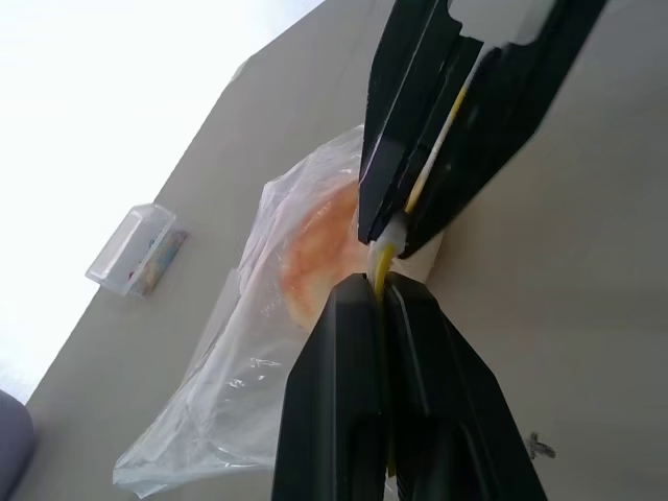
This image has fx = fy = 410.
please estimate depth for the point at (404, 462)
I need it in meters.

Around 0.065m

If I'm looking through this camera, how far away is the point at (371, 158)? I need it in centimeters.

Around 8.6cm

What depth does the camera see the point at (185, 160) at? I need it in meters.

Around 0.702m

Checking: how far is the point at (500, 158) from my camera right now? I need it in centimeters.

Around 8.0cm

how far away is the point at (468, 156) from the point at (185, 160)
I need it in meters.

Around 0.696m

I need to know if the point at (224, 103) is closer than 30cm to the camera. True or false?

False

